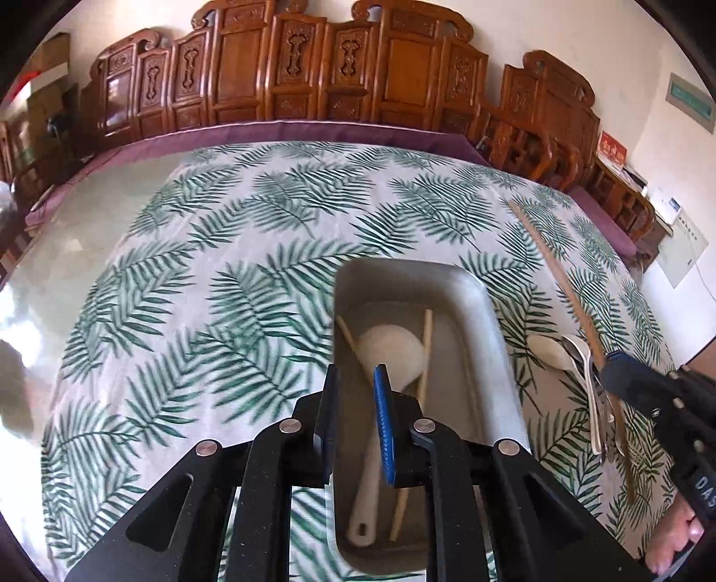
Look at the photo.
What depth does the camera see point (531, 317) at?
Roughly 0.264 metres

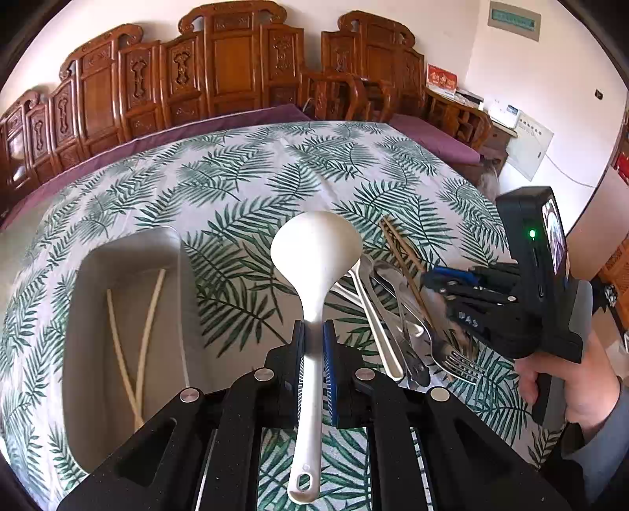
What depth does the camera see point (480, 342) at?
Roughly 0.200 metres

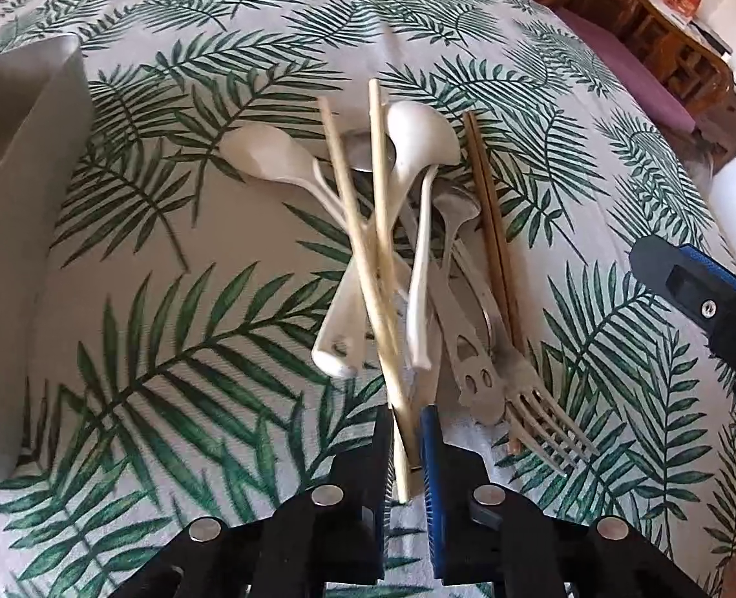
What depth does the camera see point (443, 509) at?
Roughly 0.074 metres

